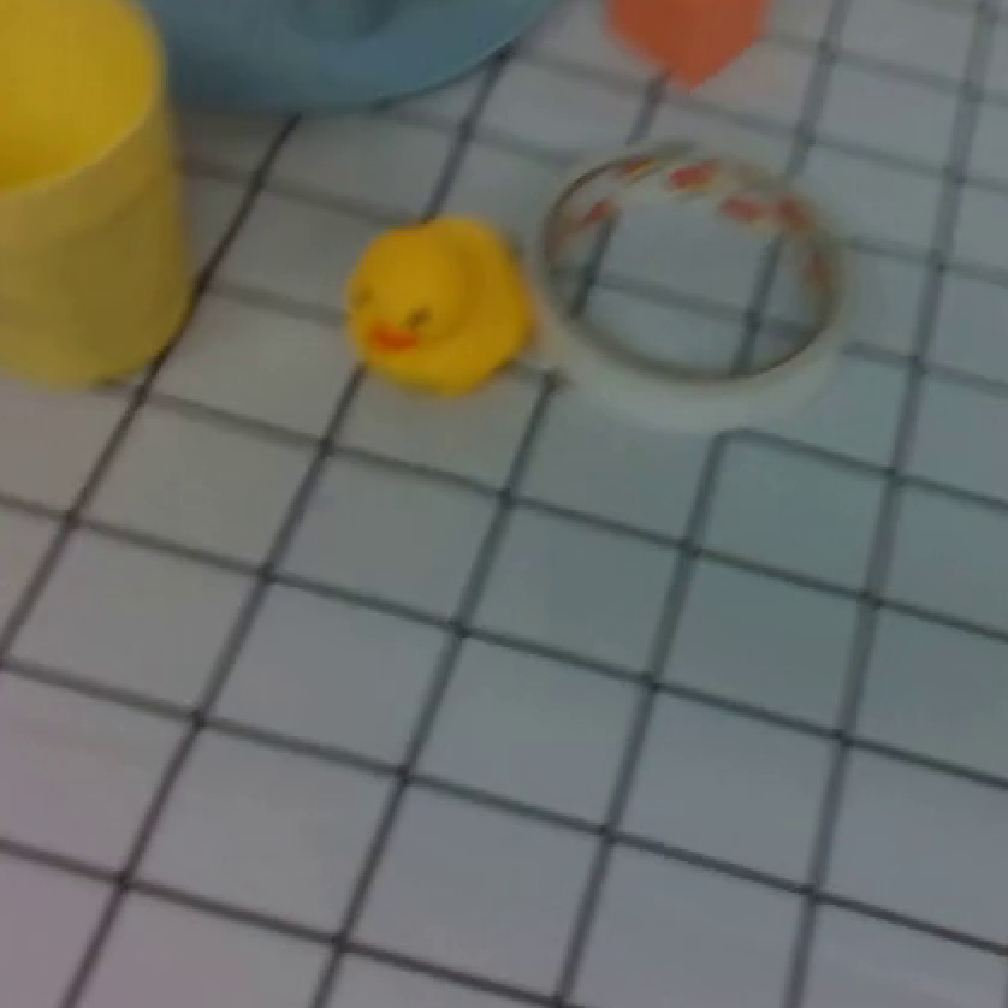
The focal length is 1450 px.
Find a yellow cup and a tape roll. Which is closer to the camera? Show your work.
Yellow cup: at (80, 268), depth: about 34.4 cm
Tape roll: at (679, 174), depth: about 44.7 cm
Comparison: 34.4 < 44.7
Closer: yellow cup
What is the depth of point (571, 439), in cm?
40.3
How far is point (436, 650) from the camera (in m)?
0.36
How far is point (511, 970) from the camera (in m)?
0.33
